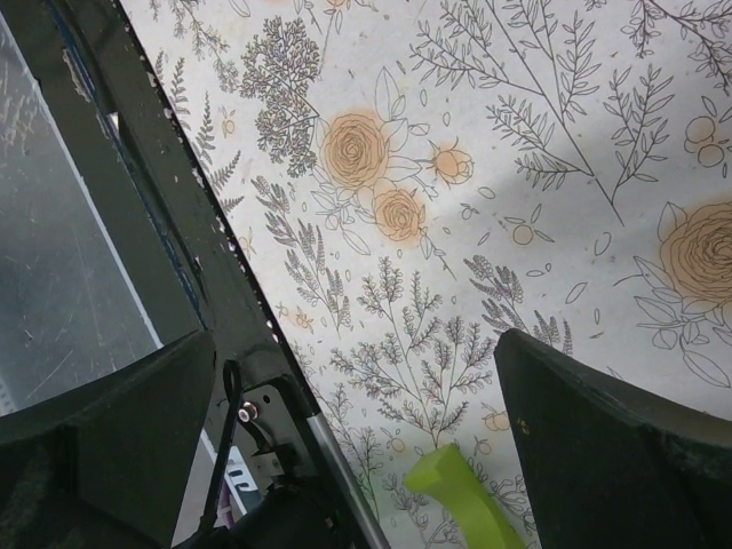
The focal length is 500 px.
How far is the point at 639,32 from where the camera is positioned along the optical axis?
189 mm

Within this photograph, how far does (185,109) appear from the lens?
0.320 metres

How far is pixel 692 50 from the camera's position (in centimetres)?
18.2

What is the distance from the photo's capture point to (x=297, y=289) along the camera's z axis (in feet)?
1.012

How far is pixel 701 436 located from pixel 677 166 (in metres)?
0.157

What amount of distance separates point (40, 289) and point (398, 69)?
1.398ft

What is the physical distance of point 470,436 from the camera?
0.270m

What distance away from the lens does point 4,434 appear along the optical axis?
72 mm

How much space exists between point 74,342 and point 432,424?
36.8 centimetres

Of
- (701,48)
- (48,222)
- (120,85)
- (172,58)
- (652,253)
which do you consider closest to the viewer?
(701,48)

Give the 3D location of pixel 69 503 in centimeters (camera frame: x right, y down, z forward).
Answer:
(-4.6, 3.6, 7.5)

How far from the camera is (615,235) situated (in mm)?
210

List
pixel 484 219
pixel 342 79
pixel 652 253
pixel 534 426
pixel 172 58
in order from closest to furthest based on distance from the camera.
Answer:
pixel 534 426 < pixel 652 253 < pixel 484 219 < pixel 342 79 < pixel 172 58

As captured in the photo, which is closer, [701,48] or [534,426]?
[534,426]

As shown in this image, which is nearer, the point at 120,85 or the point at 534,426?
the point at 534,426

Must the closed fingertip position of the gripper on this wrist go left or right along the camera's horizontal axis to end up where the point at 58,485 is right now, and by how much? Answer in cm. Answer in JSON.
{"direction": "left", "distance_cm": 4.3}

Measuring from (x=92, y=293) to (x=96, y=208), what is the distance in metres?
0.081

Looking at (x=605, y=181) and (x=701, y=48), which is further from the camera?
(x=605, y=181)

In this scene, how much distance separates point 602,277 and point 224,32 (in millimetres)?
246

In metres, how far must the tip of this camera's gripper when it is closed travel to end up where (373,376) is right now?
0.151

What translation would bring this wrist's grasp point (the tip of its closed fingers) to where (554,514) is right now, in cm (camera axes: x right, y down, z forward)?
(4.5, 3.3, -4.0)

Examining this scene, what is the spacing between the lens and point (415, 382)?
28.0 cm

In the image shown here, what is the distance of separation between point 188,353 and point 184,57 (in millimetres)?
251

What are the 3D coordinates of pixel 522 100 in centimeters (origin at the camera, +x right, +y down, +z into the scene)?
(6.8, -7.6, 21.6)

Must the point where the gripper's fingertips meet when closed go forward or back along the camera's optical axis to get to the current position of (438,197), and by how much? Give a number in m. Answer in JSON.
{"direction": "forward", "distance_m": 0.097}

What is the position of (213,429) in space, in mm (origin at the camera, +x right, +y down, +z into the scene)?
(-118, 120, 380)

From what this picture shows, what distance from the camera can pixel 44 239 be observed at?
0.449 metres
